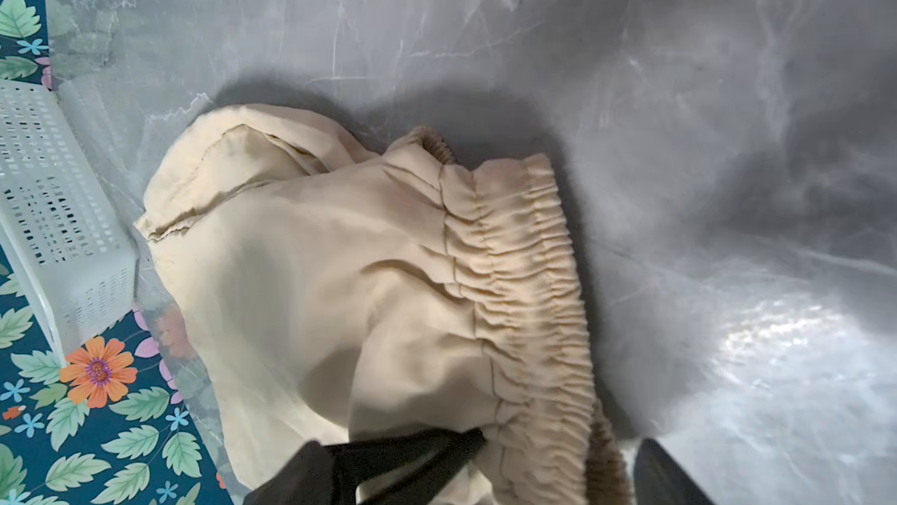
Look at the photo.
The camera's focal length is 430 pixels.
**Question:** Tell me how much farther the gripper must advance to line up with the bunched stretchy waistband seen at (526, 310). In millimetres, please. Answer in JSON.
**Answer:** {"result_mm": 60}

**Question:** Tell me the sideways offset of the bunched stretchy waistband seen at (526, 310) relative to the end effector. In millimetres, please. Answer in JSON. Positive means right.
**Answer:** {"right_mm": 19}

